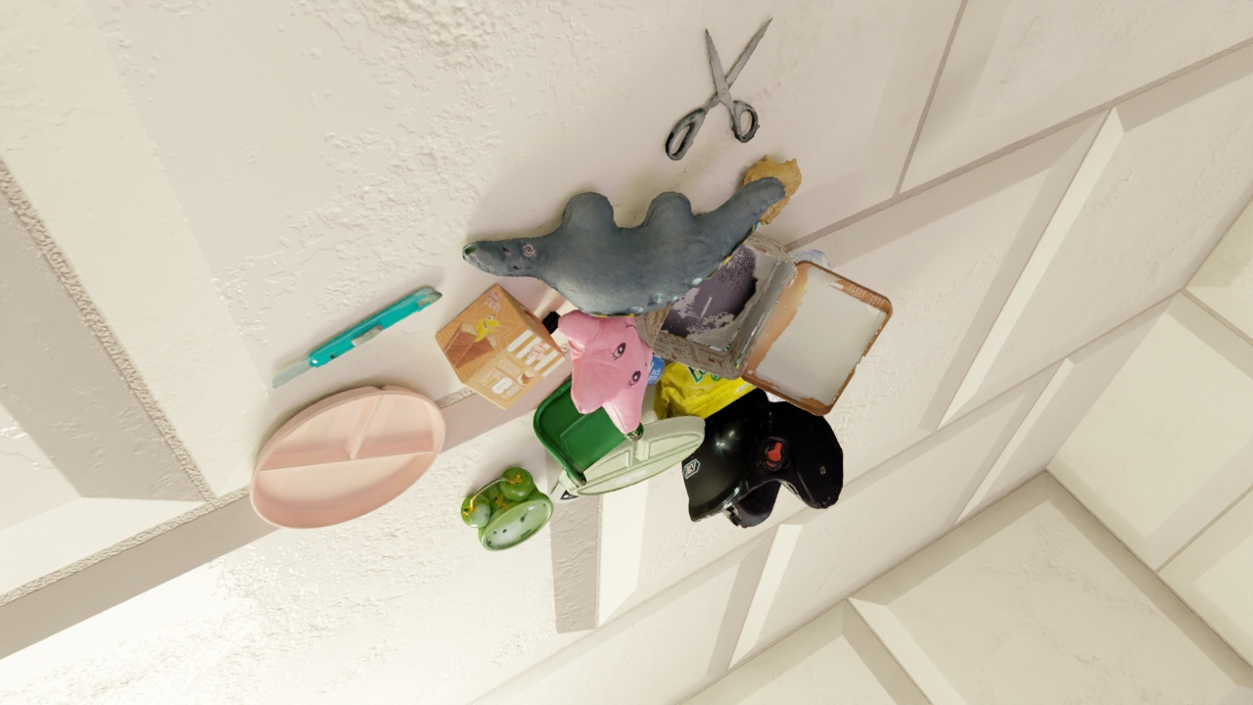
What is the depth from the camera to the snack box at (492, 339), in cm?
100.1
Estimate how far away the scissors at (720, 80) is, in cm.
95.9
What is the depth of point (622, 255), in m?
0.926
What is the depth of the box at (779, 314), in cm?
112.0
